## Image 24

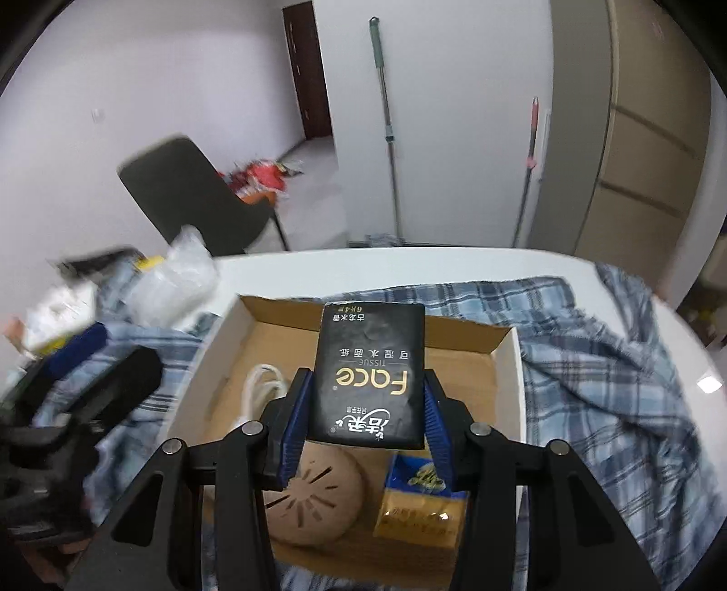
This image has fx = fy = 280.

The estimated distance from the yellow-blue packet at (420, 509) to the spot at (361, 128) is 123.5 cm.
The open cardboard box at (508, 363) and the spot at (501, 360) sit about 1.4 cm from each other.
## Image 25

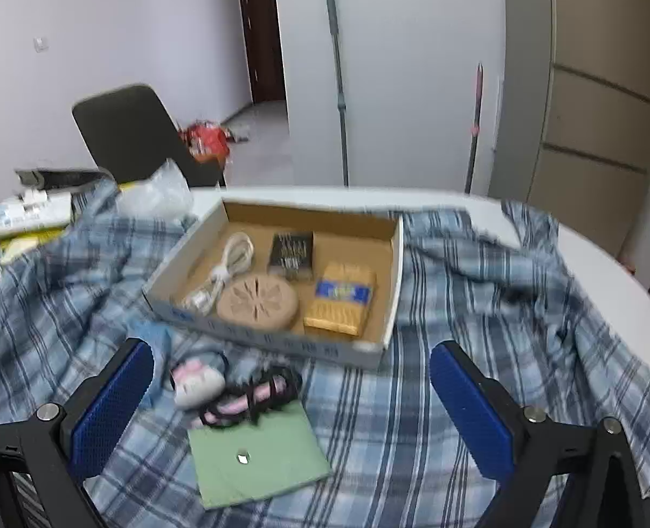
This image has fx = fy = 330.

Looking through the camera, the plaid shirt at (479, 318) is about 30.8 cm away.
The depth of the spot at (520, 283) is 30.0 cm.
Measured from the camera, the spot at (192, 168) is 108.0 cm away.
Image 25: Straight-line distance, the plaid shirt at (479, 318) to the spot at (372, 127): 121.1 cm.
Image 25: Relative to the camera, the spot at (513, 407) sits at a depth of 7.2 cm.
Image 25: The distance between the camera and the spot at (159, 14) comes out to 181.4 cm.
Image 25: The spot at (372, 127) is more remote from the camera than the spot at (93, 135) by 48.8 cm.
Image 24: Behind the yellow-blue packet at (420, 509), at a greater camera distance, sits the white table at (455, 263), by 18.1 cm.
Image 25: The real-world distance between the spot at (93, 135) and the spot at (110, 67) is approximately 123.7 cm.
